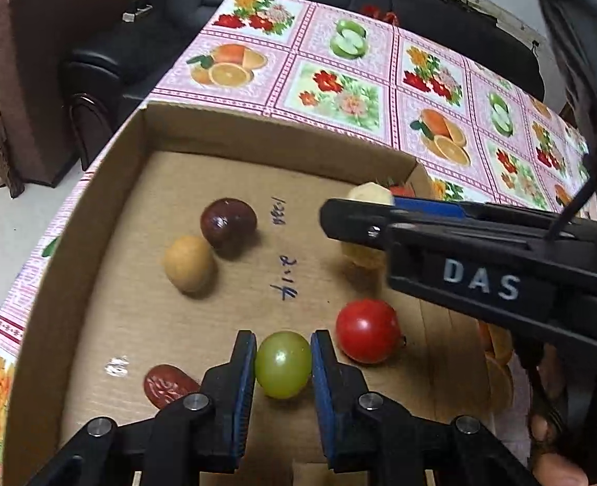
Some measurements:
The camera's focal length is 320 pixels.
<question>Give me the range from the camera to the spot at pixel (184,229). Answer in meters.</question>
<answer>0.179 meters</answer>
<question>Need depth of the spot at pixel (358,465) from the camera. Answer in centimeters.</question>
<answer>6.5 centimeters</answer>
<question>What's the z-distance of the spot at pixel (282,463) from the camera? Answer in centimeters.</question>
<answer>11.9 centimeters</answer>
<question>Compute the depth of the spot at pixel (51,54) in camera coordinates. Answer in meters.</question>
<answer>0.734 meters</answer>
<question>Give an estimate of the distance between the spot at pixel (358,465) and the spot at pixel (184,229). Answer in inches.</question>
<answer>6.1 inches</answer>
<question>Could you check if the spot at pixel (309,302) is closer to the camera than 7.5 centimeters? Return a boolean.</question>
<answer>false</answer>
